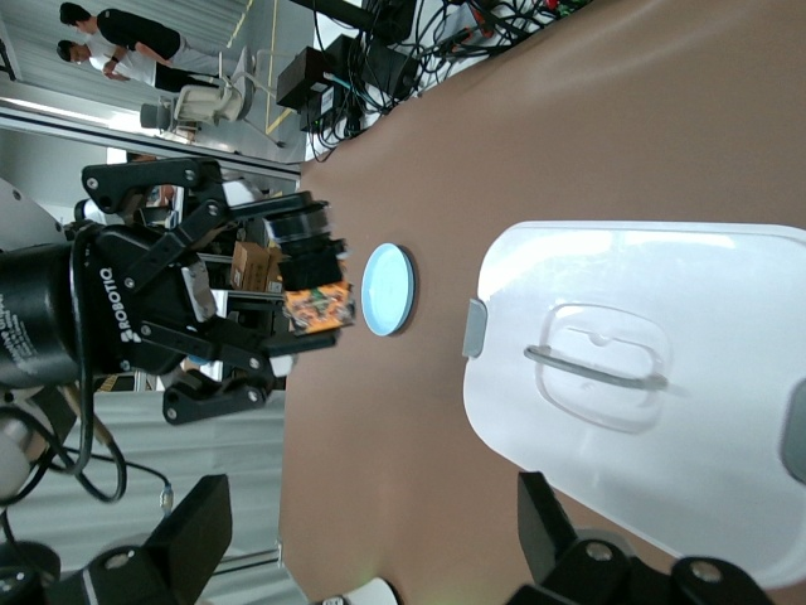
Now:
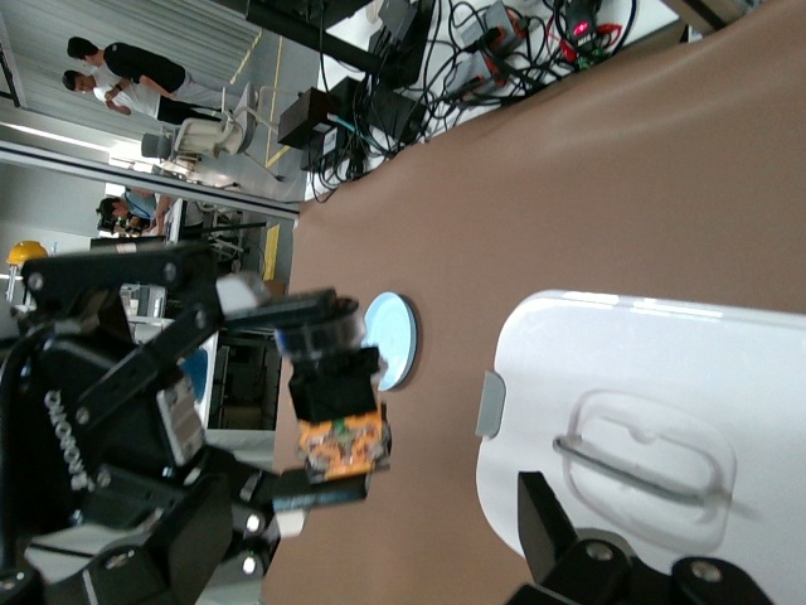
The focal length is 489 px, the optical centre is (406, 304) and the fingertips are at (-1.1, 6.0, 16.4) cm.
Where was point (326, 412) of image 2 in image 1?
[305, 282]
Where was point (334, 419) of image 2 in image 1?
[311, 288]
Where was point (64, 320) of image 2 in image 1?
[113, 215]
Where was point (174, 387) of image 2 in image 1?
[193, 266]
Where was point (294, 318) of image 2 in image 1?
[279, 208]
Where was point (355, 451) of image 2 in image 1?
[328, 312]
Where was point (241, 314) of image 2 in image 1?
[242, 205]
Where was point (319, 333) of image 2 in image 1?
[298, 220]
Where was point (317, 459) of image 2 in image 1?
[300, 318]
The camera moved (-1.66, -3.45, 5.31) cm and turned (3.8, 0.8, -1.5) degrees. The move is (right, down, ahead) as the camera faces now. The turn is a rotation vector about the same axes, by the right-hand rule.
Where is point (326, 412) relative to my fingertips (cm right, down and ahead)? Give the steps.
Same point in image 1: (305, 282)
Lens distortion: small
Corrected for the turn = (305, 282) rotated by (-3.8, -0.8, 1.5) degrees = (298, 312)
Disparity in y = 312 - 412 = -100 px
Pixels from centre = 312 - 304 = 8 px
Depth = (focal length * move down - pixels from centre * move ahead) / disparity = (489 * (-3.45) - 8 * 5.31) / (-100) = (-1687.05 - 42.48) / (-100) = -1729.53 / (-100) = 17.3 cm
Right of the camera = (x - centre x) * depth / focal length = (326 - 406) * 17.3 / 489 = -2.8 cm
Down from the camera = (y - centre y) * depth / focal length = (412 - 304) * 17.3 / 489 = 3.8 cm
From the fingertips = (right, down, depth) - fingertips = (-2.8, 3.8, 17.3) - (-1.1, 6.0, 16.4) = (-1.7, -2.2, 0.9) cm
Between the fingers? no
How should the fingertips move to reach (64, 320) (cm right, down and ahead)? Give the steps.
Same point in image 1: (113, 215)
Lens distortion: small
Corrected for the turn = (113, 215) rotated by (-3.8, -0.8, 1.5) degrees = (109, 240)
Disparity in y = 240 - 320 = -80 px
Pixels from centre = 240 - 304 = -64 px
Depth = (focal length * move down - pixels from centre * move ahead) / disparity = (489 * (-3.45) - (-64) * 5.31) / (-80) = (-1687.05 - (-339.84)) / (-80) = -1347.21 / (-80) = 16.8 cm
Right of the camera = (x - centre x) * depth / focal length = (64 - 406) * 16.8 / 489 = -11.7 cm
Down from the camera = (y - centre y) * depth / focal length = (320 - 304) * 16.8 / 489 = 0.5 cm
From the fingertips = (right, down, depth) - fingertips = (-11.7, 0.5, 16.8) - (-1.1, 6.0, 16.4) = (-10.6, -5.5, 0.4) cm
Between the fingers? no
